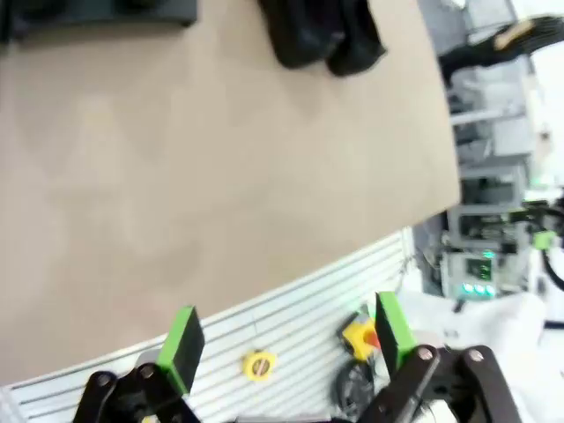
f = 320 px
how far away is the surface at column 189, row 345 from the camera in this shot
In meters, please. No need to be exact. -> It's about 0.12 m away.
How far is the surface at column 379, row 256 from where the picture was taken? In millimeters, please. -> Somewhere near 781 mm.
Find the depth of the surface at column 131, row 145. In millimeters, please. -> That's 330 mm.
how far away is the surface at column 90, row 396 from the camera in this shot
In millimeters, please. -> Roughly 82 mm.
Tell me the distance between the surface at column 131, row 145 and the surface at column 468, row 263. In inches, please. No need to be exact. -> I get 107 in.
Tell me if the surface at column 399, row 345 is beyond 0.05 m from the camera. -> yes
